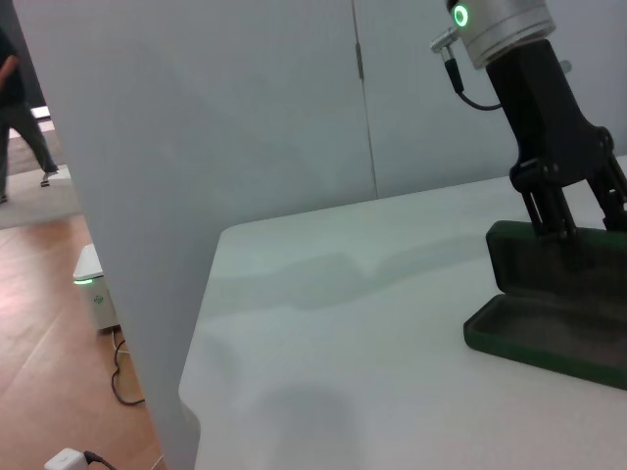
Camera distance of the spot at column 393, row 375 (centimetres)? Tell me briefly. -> The spot at column 393, row 375 sits 42.0cm from the camera.
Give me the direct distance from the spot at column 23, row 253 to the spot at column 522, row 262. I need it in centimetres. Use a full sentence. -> The straight-line distance between the spot at column 23, row 253 and the spot at column 522, row 262 is 329.9cm.
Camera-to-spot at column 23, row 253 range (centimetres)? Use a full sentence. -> The spot at column 23, row 253 lies at roughly 324.4cm from the camera.
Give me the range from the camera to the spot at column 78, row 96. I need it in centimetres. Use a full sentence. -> The spot at column 78, row 96 has a depth from the camera of 67.7cm.
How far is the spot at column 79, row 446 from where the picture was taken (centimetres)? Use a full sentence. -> The spot at column 79, row 446 is at a depth of 164.8cm.
